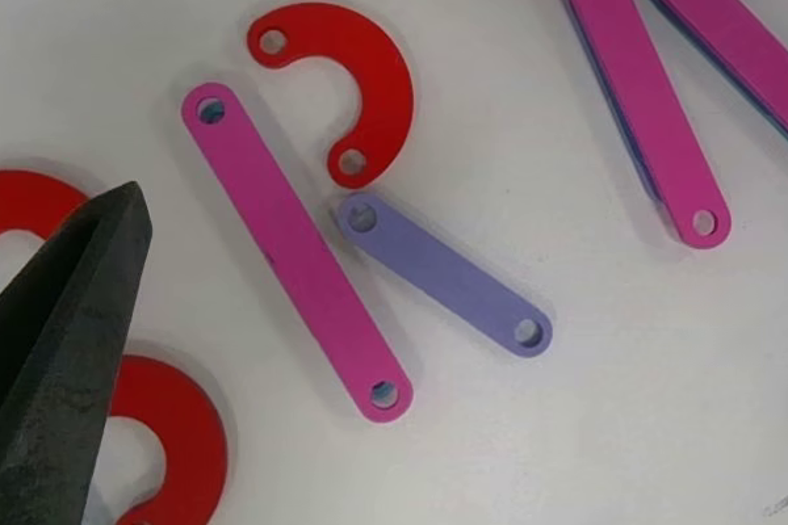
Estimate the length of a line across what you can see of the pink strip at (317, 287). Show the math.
Actual size ~ 13.1 cm
Edge pixels: (197, 87), (395, 416)
Size in pixels = sqrt((395 - 197)**2 + (416 - 87)**2) = 384 px
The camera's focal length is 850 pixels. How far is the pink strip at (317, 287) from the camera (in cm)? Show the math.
Distance = focal length * actual size / size in pixels = 850 * 13.1 / 384 = 29.0 cm
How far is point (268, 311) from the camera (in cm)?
29.7
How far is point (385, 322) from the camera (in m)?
0.300
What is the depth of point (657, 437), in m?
0.308
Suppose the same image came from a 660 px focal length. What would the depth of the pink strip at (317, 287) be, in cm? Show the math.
Distance = focal length * actual size / size in pixels = 660 * 13.1 / 384 = 22.5 cm
